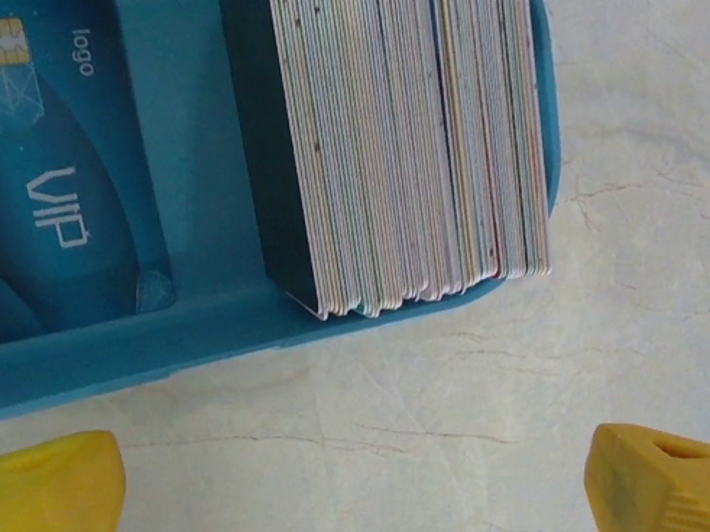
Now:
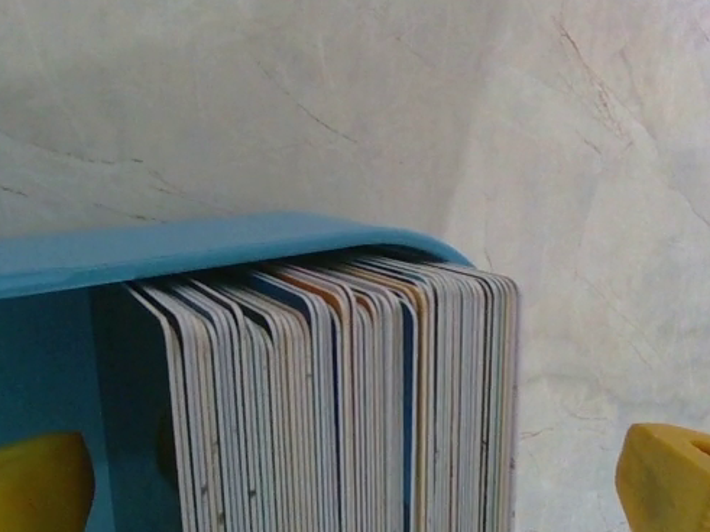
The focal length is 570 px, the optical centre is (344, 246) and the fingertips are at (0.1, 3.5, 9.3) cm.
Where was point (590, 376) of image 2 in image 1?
[678, 138]
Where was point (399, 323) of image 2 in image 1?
out of view
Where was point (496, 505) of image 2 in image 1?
[520, 79]
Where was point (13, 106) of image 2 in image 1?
out of view
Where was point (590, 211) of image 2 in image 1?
out of view
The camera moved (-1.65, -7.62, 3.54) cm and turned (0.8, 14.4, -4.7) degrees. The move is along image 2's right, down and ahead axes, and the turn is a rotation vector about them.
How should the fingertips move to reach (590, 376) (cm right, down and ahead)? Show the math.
Match in image 1: (678, 138)
Lens distortion: small
With the camera's turn undone = (678, 138) rotated by (-0.8, -14.4, 4.7) degrees = (513, 176)
Disparity in y = 176 - 376 = -200 px
Pixels from centre = 176 - 246 = -70 px
Depth = (focal length × move down - pixels from centre × move ahead) / disparity = (570 × (-7.62) - (-70) × 3.54) / (-200) = (-4343.4 - (-247.8)) / (-200) = -4095.6 / (-200) = 20.5 cm
Right of the camera = (x - centre x) × depth / focal length = (590 - 344) × 20.5 / 570 = 8.8 cm
Down from the camera = (y - centre y) × depth / focal length = (376 - 246) × 20.5 / 570 = 4.7 cm
From the fingertips = (right, down, depth) - fingertips = (8.8, 4.7, 20.5) - (0.1, 3.5, 9.3) = (8.7, 1.2, 11.2) cm
Would closing now pinch that exact spot? no
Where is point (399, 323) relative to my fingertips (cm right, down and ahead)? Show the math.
Match in image 1: out of view, so can't triangulate
Depth by eye ≈ 7.6 cm
Right of the camera = (x - centre x) × depth / focal length = (399 - 344) × 7.6 / 570 = 0.7 cm
Down from the camera = (y - centre y) × depth / focal length = (323 - 246) × 7.6 / 570 = 1.0 cm
From the fingertips = (right, down, depth) - fingertips = (0.7, 1.0, 7.6) - (0.1, 3.5, 9.3) = (0.6, -2.5, -1.7) cm
Would closing now pinch that exact spot? no
